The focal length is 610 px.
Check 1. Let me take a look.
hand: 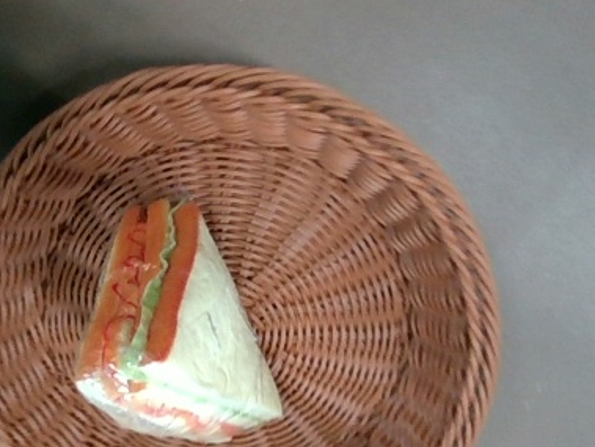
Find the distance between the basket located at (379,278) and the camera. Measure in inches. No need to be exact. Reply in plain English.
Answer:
It's roughly 14 in from the lens.
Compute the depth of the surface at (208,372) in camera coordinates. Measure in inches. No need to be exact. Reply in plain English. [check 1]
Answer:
Approximately 11 in.
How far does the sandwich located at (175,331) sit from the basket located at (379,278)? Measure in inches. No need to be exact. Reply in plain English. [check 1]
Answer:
Around 6 in.
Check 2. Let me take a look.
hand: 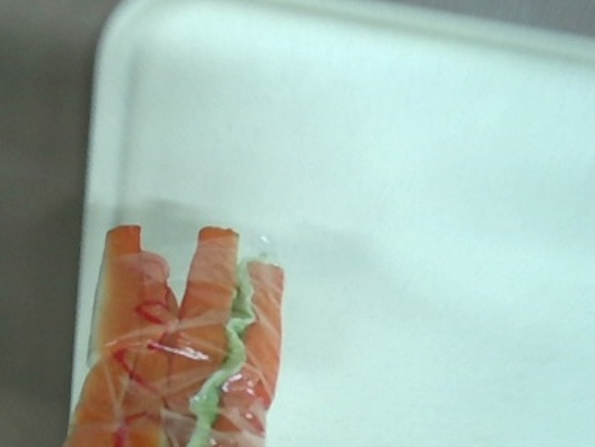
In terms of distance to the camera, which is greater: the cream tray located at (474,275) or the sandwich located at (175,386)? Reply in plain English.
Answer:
The cream tray, I'd say.
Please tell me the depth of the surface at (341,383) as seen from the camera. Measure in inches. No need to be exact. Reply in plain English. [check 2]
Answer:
It's roughly 10 in from the lens.
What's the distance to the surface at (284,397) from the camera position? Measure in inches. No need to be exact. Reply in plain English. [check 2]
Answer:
I'd estimate 10 in.
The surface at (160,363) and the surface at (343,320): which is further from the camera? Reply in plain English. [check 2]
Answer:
The surface at (343,320), I'd say.
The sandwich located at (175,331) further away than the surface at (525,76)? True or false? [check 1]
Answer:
False
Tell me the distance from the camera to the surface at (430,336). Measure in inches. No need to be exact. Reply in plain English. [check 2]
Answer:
Looks like 10 in.
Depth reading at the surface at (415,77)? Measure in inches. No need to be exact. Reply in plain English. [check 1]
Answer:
I'd say 13 in.
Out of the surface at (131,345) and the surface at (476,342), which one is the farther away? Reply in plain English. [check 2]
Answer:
It's the surface at (476,342).
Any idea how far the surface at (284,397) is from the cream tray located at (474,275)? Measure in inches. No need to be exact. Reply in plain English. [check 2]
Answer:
It's about 4 in.
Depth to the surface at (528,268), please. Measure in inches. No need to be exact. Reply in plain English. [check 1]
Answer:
I'd say 14 in.
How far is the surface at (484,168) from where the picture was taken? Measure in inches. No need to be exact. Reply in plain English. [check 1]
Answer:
The camera is 14 in from the surface at (484,168).
